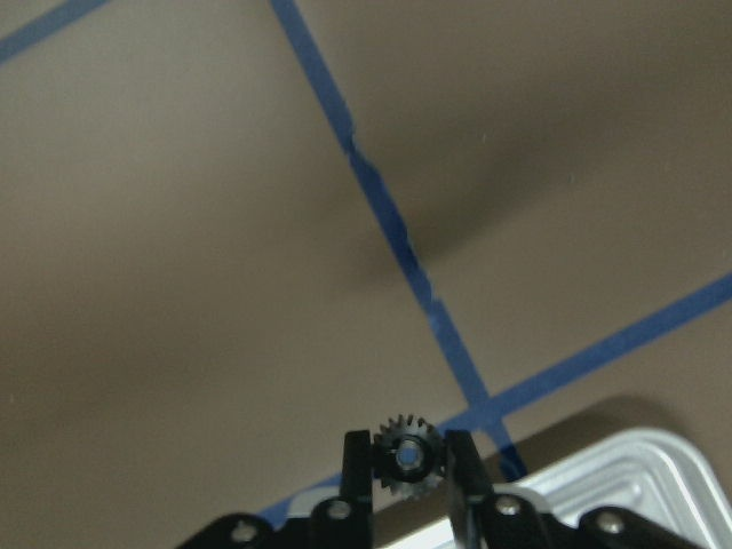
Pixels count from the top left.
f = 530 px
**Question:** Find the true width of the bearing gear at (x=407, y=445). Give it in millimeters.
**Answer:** That'd be about 18 mm.

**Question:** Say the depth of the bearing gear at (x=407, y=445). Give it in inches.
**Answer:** 5.8 in.

